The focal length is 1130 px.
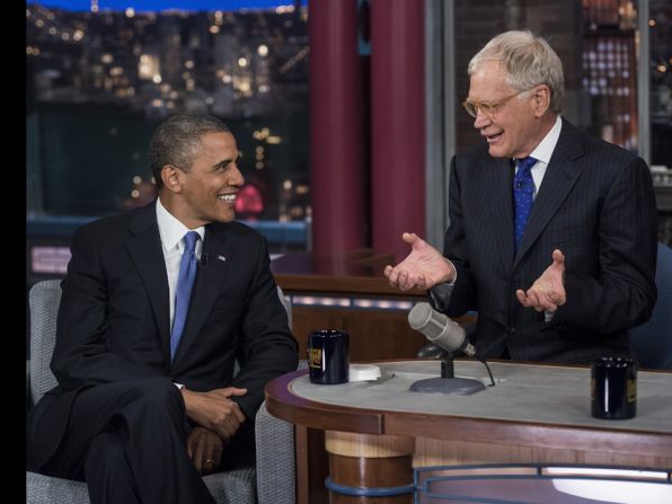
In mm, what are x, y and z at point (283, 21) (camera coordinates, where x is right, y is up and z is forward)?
(-470, 2064, 10128)

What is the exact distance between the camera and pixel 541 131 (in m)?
2.49

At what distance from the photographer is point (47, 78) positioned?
11.7 m

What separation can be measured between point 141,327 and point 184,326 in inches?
3.8

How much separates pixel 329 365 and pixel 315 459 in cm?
30

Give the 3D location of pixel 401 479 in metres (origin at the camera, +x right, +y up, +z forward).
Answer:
(0.11, -0.39, 1.95)

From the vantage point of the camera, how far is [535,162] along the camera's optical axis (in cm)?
251

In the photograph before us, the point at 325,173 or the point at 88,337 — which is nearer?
the point at 88,337

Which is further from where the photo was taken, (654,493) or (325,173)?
(325,173)

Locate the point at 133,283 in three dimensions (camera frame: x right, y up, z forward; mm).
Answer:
(-461, -72, 2577)

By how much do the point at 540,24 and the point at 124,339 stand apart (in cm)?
338

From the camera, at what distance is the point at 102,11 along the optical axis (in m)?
11.3

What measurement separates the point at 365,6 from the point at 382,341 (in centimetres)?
187

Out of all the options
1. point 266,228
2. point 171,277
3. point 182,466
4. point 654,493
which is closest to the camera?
point 654,493

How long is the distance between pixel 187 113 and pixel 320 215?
104 inches

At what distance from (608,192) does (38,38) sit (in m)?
9.80

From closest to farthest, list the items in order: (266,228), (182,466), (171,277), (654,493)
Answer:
(654,493) < (182,466) < (171,277) < (266,228)

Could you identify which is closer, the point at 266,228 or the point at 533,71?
the point at 533,71

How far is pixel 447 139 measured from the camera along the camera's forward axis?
538 centimetres

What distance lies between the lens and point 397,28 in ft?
16.7

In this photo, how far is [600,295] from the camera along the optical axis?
2.28 m

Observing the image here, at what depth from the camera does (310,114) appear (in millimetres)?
5316

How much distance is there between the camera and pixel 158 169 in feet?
8.89
